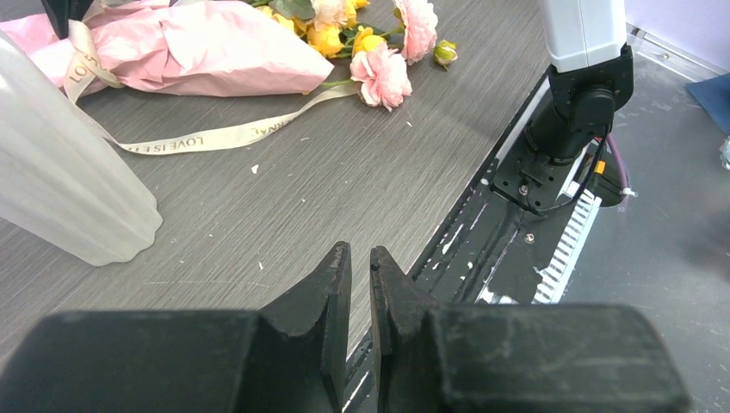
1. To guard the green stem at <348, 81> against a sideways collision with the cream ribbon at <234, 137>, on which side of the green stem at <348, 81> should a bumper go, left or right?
left
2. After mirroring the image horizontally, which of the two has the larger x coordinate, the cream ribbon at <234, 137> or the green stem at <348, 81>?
the cream ribbon
